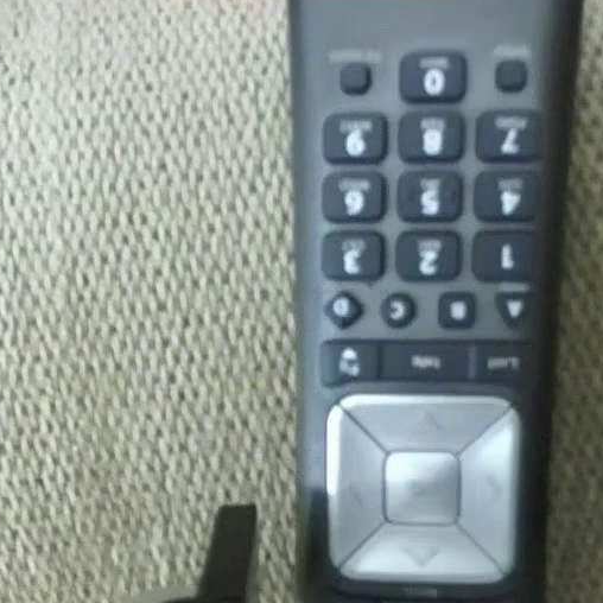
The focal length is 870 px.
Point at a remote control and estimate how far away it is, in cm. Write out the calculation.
Position in the image: (423, 494)
Opposite edges: (297, 365), (554, 365)
Span in pixels = 554 - 297 = 257 px
True span: about 4.5 cm
Depth = focal length * true span / span in pixels = 870 * 4.5 / 257 = 15.2 cm
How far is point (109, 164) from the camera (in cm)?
17.7
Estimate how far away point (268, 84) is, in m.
0.177
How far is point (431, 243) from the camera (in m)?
0.147
